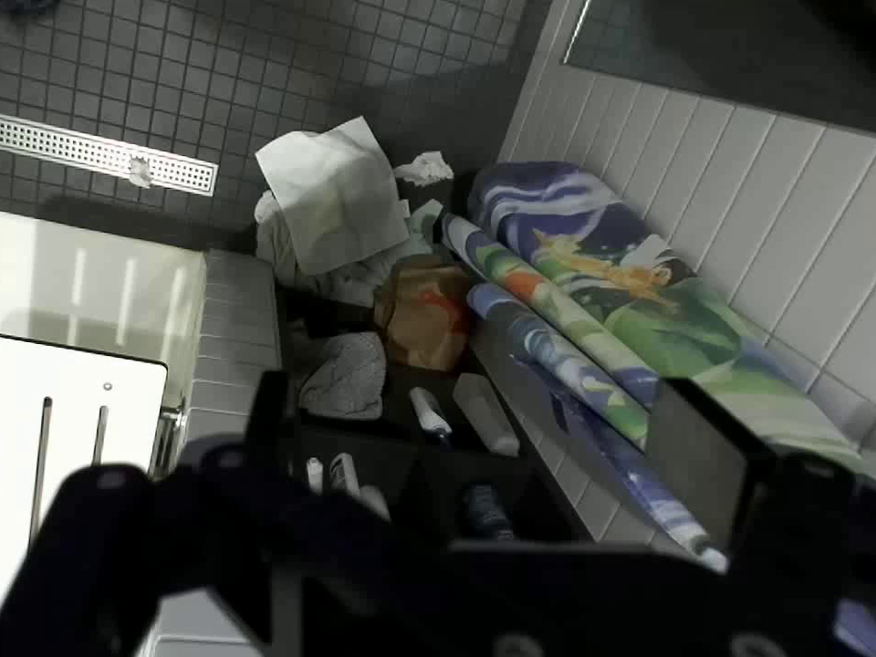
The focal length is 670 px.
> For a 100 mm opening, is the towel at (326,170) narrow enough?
No.
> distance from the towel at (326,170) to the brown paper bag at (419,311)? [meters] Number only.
0.396
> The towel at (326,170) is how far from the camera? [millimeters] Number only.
1497
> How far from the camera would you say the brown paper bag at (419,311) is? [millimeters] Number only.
1372
